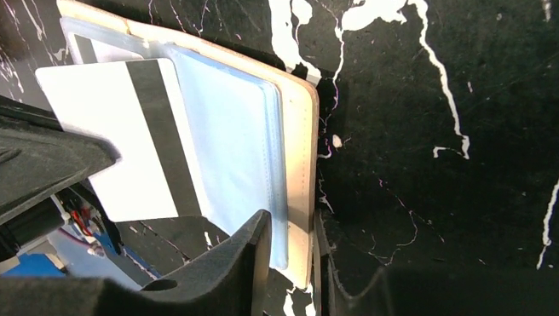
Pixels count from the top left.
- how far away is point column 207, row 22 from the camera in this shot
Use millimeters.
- 142 mm
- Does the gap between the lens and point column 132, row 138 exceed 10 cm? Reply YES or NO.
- YES
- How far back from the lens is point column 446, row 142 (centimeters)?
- 9.9 cm
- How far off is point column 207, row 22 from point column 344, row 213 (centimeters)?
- 8.8 cm
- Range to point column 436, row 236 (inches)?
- 4.6 in
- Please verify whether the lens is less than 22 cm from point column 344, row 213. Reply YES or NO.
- YES
